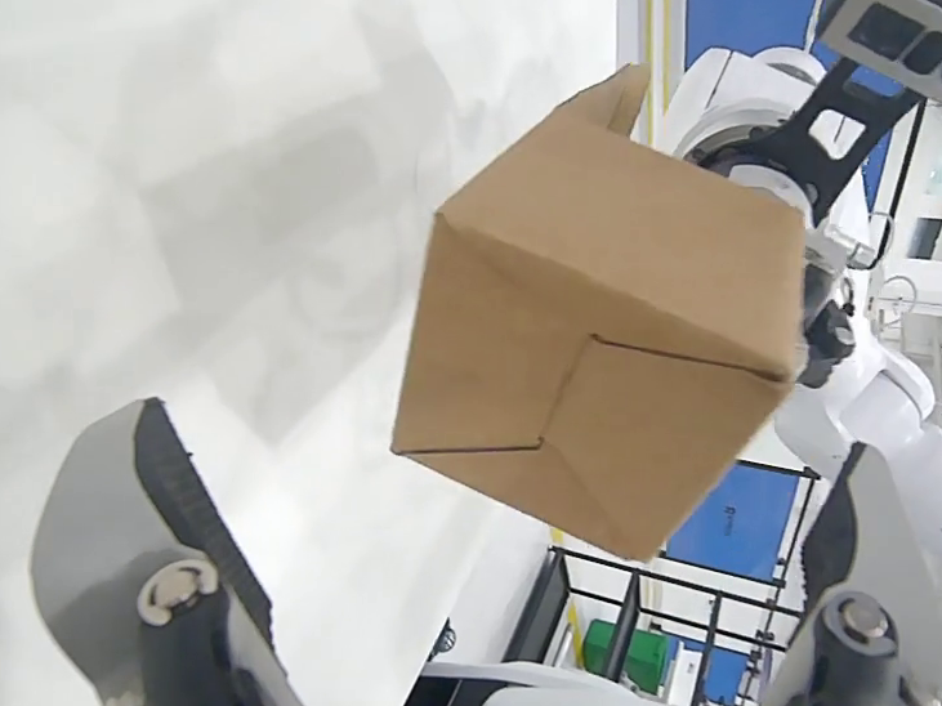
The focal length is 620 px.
[request] how wide the carton is?
[reply] About 8.4 centimetres, judging by the image.
